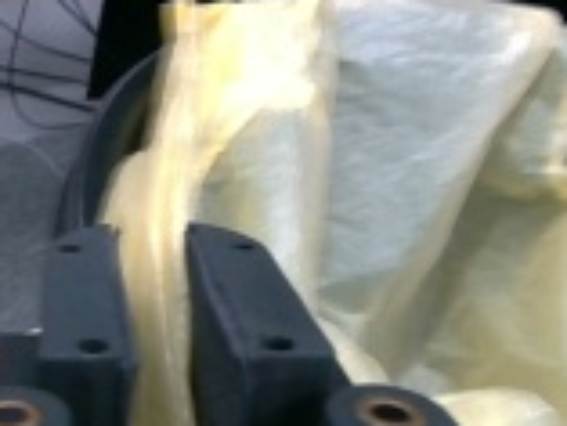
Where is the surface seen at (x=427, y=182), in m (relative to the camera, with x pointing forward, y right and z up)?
(0.234, 0.038, 0.008)

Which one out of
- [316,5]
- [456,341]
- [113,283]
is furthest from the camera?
[456,341]

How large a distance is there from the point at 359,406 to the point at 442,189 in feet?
0.54

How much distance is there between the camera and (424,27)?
0.24 m

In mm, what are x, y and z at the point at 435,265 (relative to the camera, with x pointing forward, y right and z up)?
(243, 42, -15)

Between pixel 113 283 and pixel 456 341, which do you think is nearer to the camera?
pixel 113 283

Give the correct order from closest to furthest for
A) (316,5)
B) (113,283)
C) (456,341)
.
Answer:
1. (113,283)
2. (316,5)
3. (456,341)

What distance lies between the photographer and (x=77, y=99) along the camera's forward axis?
2.00 meters

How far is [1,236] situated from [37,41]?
0.82 m

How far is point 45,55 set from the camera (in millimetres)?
2105

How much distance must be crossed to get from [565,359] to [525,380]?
0.038 feet

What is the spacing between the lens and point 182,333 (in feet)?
0.33

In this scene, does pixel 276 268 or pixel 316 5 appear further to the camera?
pixel 316 5

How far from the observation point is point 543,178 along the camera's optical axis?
0.820 feet

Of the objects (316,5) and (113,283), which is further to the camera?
(316,5)

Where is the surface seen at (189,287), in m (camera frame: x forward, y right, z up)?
(0.101, -0.012, -0.009)

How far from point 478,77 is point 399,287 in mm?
66

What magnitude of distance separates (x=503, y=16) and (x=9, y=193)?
4.960ft

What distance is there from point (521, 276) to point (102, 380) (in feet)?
0.62

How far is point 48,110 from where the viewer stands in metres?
1.95

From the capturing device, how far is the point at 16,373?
0.08 metres

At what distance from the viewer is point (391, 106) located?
23.6 centimetres

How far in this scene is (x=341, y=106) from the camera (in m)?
0.23
